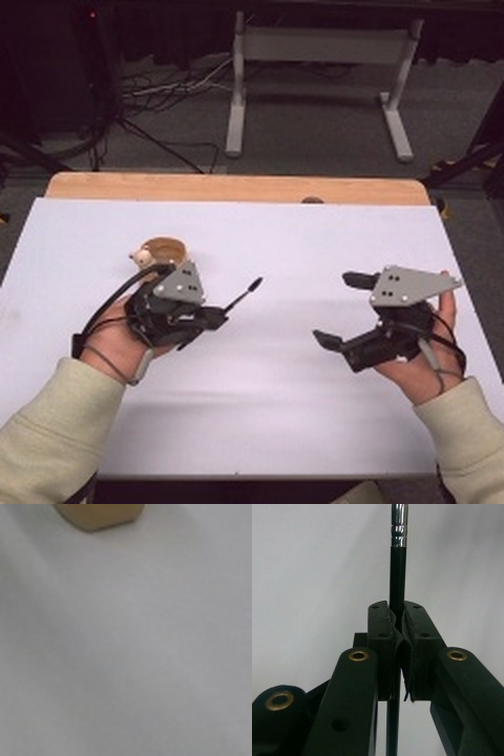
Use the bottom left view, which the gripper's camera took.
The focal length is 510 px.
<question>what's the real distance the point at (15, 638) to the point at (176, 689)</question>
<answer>~96 mm.</answer>
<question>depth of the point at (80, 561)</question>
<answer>~342 mm.</answer>
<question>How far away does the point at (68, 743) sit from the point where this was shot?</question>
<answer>~250 mm.</answer>
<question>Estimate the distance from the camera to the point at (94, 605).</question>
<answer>~316 mm.</answer>
